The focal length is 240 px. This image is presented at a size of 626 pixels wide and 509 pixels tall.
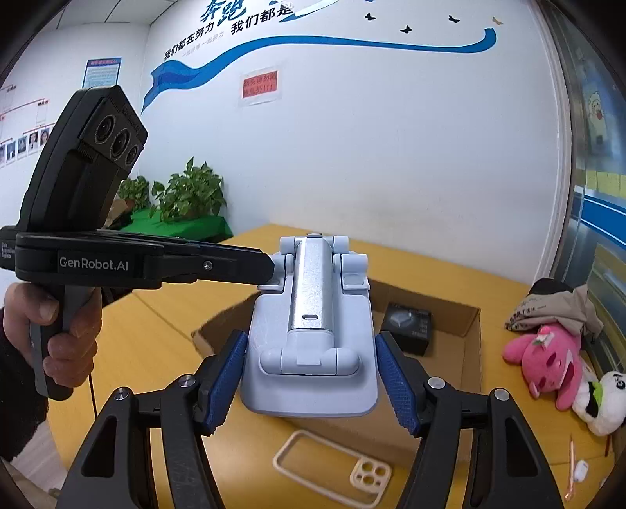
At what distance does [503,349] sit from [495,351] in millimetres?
23

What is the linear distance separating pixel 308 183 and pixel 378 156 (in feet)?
1.07

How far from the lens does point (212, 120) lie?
1079mm

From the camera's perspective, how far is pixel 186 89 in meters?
1.07

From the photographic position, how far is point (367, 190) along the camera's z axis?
915 millimetres

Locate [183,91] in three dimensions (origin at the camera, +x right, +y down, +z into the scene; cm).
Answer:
(-83.1, -117.6, 109.0)

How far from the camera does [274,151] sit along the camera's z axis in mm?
1009

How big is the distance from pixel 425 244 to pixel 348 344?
902 millimetres

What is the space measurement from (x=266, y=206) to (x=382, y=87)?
0.78m

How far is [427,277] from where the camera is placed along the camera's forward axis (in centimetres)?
71.7

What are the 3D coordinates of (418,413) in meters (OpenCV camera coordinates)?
(0.037, 0.048, 0.065)

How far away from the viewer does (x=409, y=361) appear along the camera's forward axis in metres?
0.09

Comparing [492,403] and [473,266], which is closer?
[492,403]

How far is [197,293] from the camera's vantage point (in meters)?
0.60

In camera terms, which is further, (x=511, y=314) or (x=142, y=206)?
(x=142, y=206)

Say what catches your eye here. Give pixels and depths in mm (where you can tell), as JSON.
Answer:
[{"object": "panda plush", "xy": [603, 403]}, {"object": "beige phone case", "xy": [333, 470], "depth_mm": 234}, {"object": "pink plush", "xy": [548, 360]}, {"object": "open cardboard box", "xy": [469, 352], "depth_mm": 373}]

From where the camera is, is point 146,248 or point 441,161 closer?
point 146,248

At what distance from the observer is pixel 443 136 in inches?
26.77
